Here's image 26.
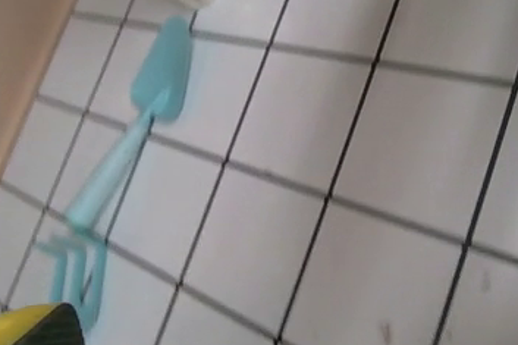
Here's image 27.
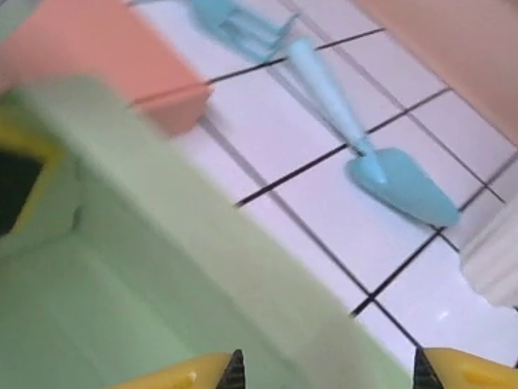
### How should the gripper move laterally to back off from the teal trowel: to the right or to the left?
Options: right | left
left

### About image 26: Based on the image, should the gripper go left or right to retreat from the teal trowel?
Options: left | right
right

